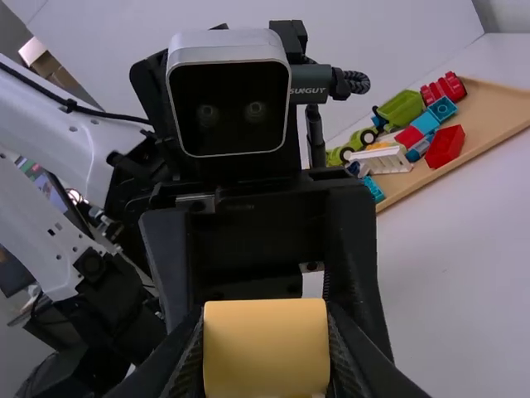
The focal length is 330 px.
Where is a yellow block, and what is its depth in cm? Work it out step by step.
Position in the image: (266, 348)
Edges: (203, 350), (328, 346)
Size in the image = √((328 - 203)² + (350 - 346)²) = 125 px
Actual size ≈ 3.1 cm
Depth = focal length · actual size / size in the image = 330 · 3.1 / 125 = 8.2 cm
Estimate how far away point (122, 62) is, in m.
0.721
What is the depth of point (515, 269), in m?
0.270
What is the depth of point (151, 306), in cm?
42.8
